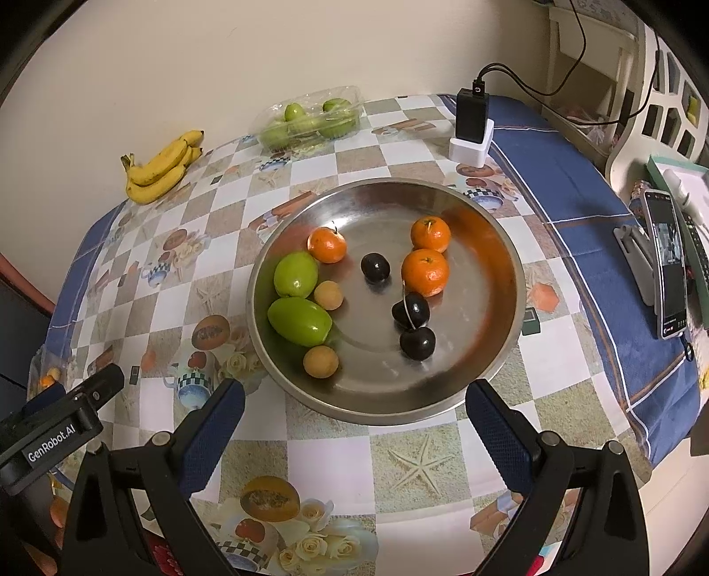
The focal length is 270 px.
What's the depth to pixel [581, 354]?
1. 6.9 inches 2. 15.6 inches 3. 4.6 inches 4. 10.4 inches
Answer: 1
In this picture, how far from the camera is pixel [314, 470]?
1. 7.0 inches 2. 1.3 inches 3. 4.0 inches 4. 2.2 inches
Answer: 1
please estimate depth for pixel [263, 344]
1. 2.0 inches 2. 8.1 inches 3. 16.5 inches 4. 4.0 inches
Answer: 2
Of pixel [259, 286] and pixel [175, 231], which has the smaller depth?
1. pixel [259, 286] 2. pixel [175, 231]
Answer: 1
